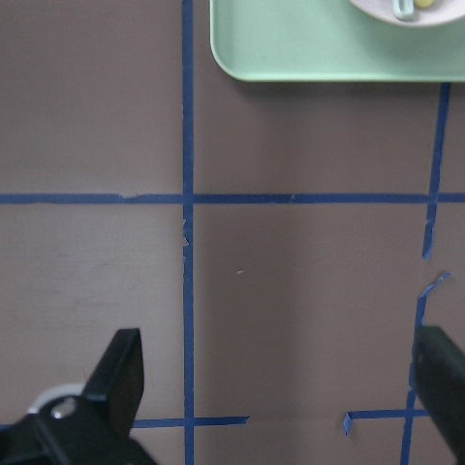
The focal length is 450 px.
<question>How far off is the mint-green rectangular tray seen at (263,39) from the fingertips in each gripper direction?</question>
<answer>Left 0.1 centimetres, up 15.5 centimetres and forward 28.1 centimetres.</answer>
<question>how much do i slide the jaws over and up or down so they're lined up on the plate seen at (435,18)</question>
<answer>Right 14.6 centimetres and up 16.9 centimetres.</answer>
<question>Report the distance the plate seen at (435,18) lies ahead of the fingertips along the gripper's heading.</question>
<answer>27.2 centimetres.</answer>
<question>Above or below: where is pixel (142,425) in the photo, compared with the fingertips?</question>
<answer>Below.</answer>
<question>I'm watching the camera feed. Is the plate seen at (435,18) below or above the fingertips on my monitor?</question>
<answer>Above.</answer>
